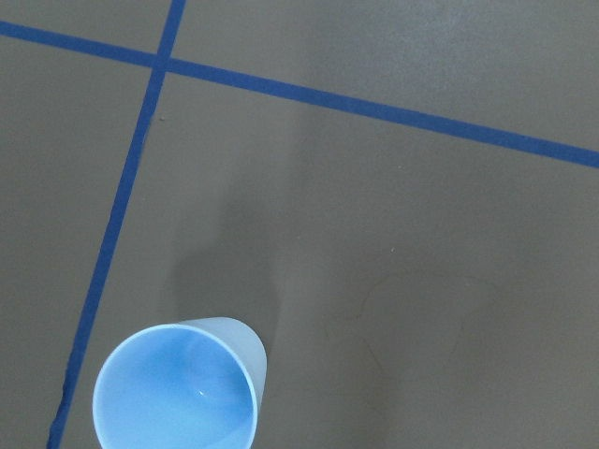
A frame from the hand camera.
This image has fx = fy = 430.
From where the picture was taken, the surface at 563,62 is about 10.7 inches away.
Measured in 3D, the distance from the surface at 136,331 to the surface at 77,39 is 8.2 inches.
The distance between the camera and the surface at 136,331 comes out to 11.4 inches.
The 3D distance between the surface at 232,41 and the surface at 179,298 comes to 7.0 inches.
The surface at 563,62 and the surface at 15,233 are 15.0 inches apart.
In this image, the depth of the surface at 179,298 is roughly 11.3 inches.
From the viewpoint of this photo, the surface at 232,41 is 11.6 inches away.
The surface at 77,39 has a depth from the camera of 12.0 inches.
